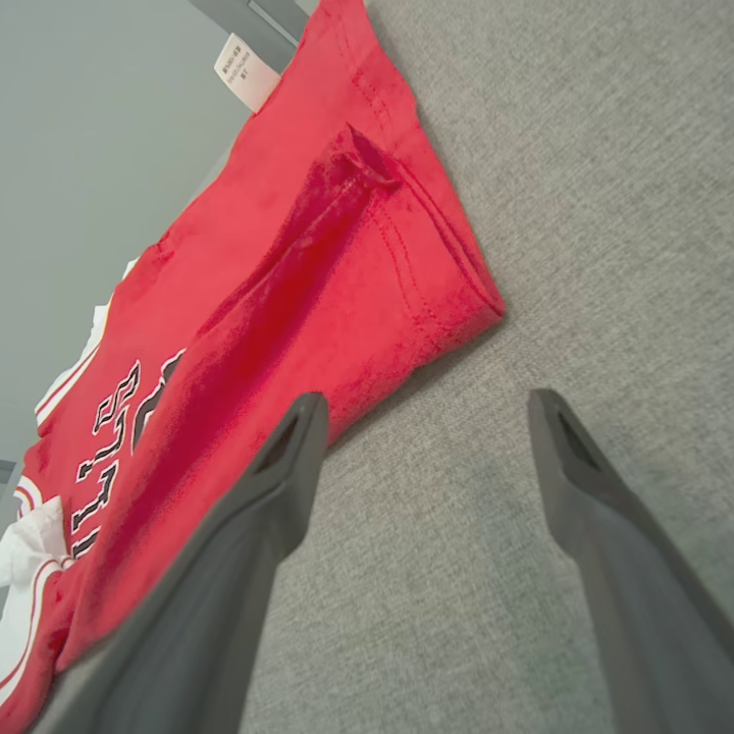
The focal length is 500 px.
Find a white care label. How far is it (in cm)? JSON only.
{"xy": [244, 72], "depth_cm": 27.2}
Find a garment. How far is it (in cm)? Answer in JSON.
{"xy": [308, 286], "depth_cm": 17.5}
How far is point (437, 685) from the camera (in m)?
0.125
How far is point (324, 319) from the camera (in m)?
0.173
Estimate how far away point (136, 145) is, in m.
0.641
